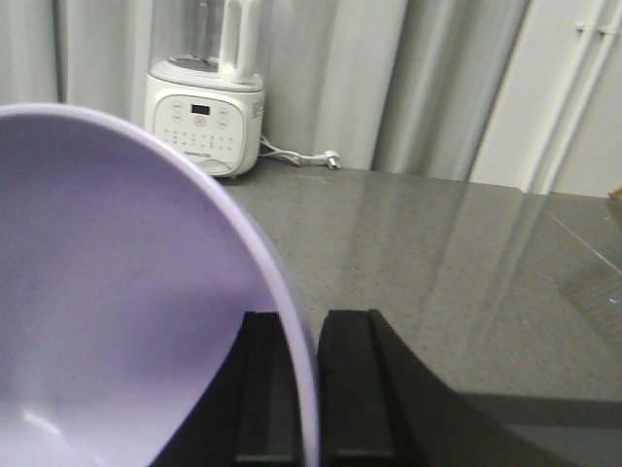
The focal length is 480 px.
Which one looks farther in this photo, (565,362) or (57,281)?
(565,362)

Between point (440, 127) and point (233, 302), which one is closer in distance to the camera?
point (233, 302)

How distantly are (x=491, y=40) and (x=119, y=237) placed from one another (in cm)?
99.3

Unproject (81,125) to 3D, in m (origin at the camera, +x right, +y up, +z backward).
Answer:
(-0.053, 0.021, -0.112)

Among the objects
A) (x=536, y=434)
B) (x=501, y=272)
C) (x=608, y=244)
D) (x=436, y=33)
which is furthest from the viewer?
(x=436, y=33)

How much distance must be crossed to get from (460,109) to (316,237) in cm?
50.7

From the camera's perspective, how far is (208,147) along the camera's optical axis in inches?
31.92

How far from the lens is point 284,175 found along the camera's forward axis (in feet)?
3.085

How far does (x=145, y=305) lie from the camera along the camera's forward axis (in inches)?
5.87

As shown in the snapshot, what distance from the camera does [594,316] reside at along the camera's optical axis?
654 mm

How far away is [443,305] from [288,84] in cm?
55.6

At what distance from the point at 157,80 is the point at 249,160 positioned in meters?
0.196

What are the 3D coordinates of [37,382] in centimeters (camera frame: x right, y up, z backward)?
(-8.5, -5.1, -15.1)

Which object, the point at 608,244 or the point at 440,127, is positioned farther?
the point at 440,127

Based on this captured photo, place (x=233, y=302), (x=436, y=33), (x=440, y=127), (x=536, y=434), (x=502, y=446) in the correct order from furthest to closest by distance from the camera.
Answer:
1. (x=440, y=127)
2. (x=436, y=33)
3. (x=536, y=434)
4. (x=233, y=302)
5. (x=502, y=446)

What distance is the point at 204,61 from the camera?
851 mm

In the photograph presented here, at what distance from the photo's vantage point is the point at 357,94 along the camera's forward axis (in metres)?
0.992

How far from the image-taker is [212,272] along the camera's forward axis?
0.459ft

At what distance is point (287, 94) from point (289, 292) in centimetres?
92.1

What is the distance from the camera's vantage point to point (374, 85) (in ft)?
3.209

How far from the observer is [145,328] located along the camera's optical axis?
151mm

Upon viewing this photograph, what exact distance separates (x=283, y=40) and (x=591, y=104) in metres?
0.655

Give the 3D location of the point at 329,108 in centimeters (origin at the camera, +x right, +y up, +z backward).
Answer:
(4.0, 22.8, -100.3)
